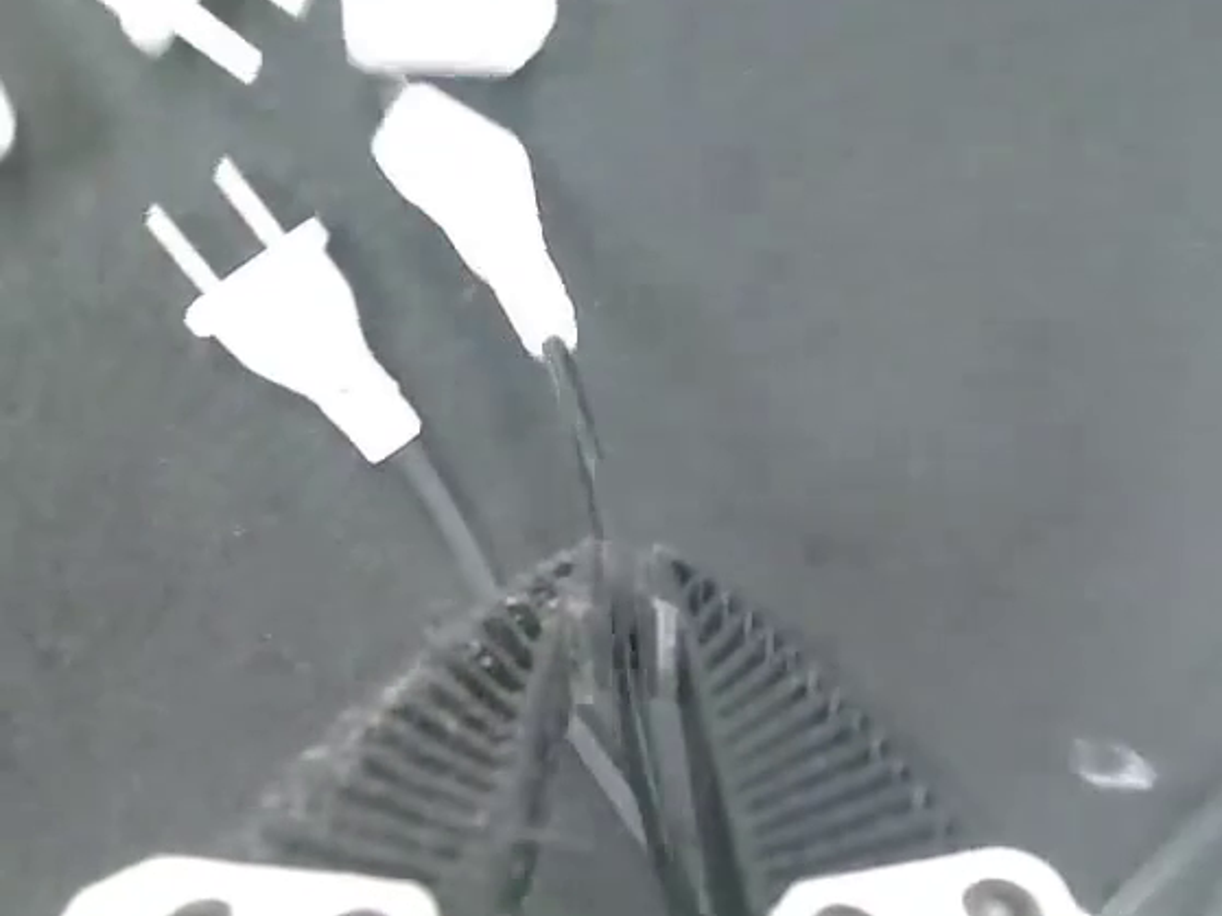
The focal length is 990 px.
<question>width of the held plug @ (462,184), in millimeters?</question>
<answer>19 mm.</answer>
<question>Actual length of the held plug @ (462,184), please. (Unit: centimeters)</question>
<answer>4.8 cm.</answer>
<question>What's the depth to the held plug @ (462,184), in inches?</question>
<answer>7.1 in.</answer>
